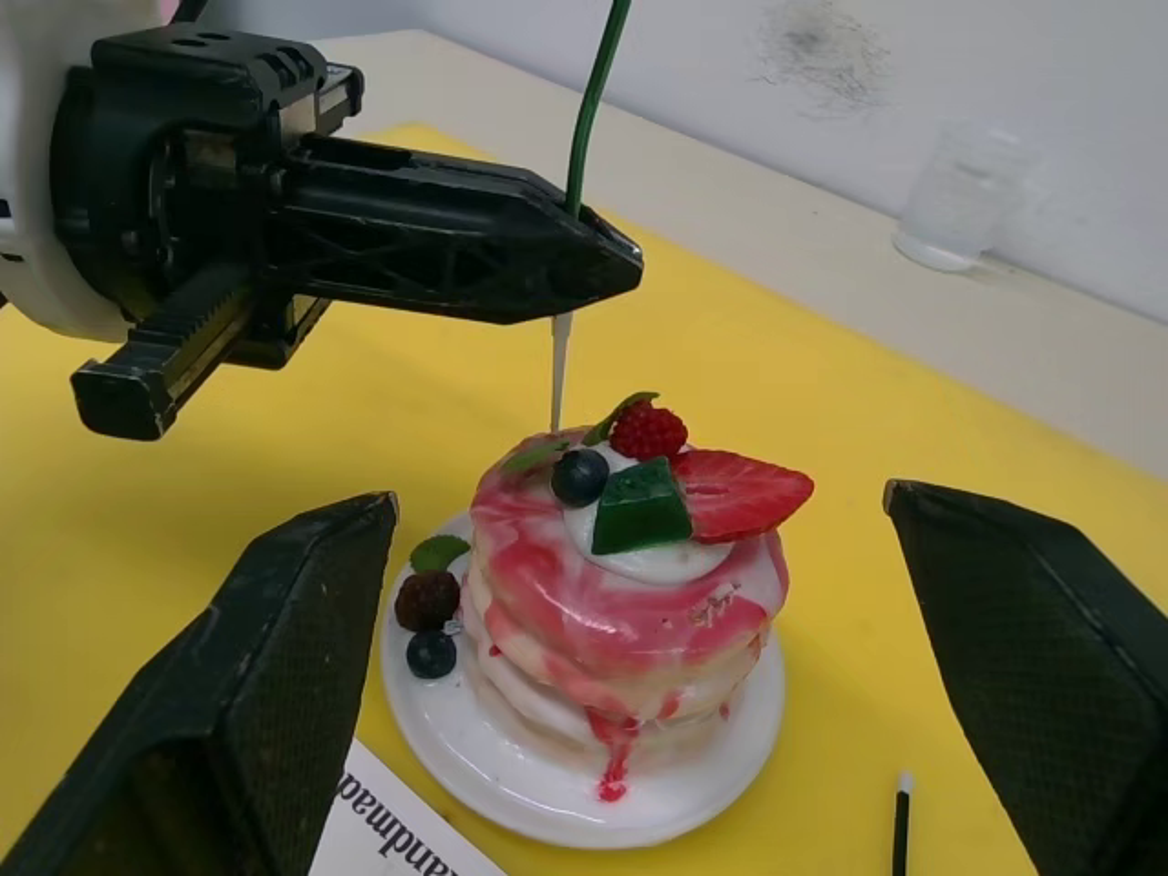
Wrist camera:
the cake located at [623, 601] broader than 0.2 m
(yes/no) No.
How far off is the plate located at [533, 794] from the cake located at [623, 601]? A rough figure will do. It comes to 6 cm.
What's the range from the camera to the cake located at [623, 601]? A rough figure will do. Depth: 16 cm.
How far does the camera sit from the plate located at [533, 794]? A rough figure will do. Looks like 18 cm.
